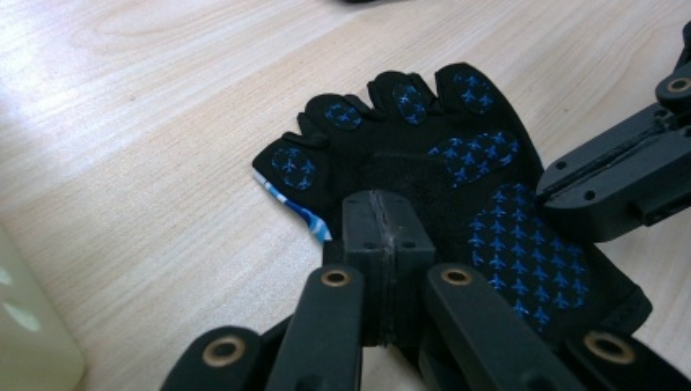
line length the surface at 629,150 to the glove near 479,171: 0.045 metres
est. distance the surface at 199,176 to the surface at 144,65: 0.066 metres
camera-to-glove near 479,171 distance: 0.125 metres
